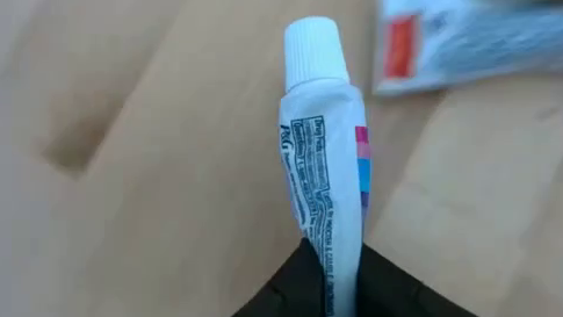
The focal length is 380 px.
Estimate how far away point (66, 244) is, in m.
0.124
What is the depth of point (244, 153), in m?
0.125
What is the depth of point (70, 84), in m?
0.129
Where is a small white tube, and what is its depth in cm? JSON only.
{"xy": [325, 148], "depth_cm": 8.7}
